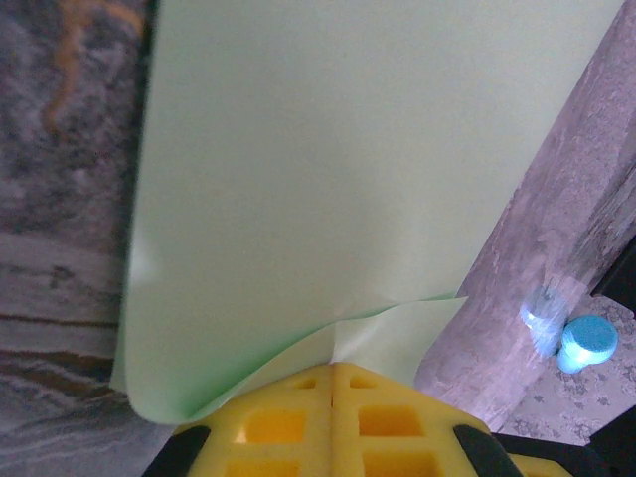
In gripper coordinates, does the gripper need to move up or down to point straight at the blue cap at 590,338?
It's down in the gripper's frame.
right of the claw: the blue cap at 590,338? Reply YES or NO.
YES
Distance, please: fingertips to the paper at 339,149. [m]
0.060 meters from the fingertips.
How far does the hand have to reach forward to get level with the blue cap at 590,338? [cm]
I'd say 22.2 centimeters.
